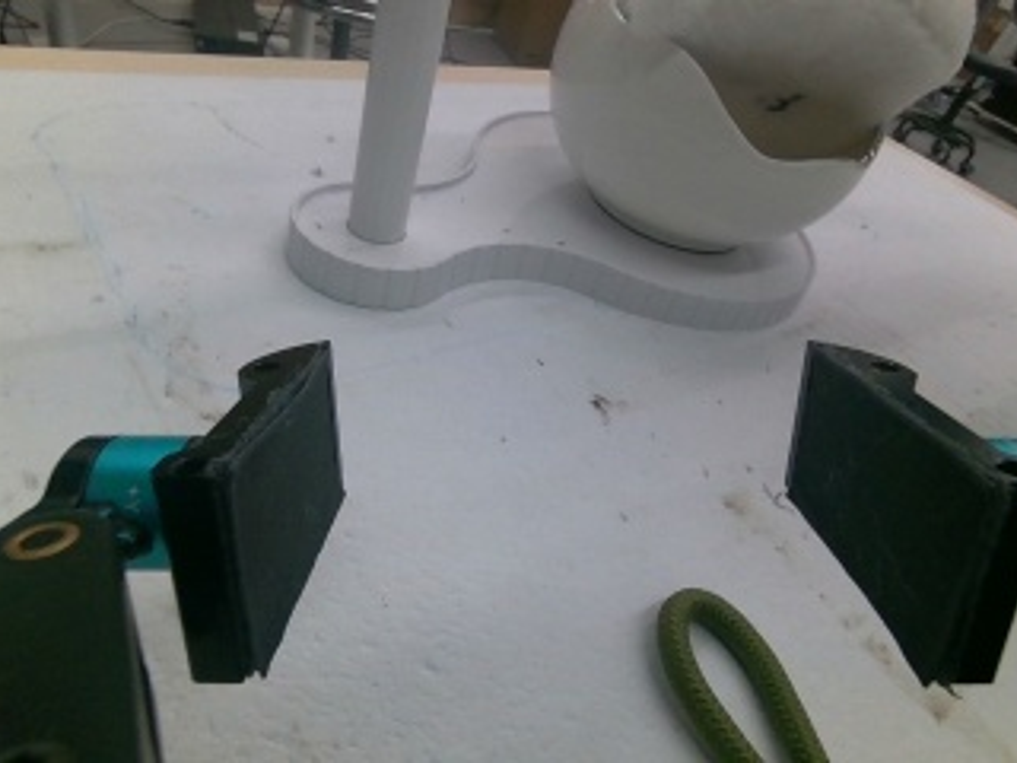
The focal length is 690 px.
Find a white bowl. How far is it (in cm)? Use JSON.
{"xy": [681, 179], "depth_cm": 25.1}
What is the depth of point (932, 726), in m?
0.168
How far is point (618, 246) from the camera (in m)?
0.280
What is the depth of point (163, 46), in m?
1.789
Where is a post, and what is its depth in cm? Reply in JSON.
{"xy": [395, 157], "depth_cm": 21.8}
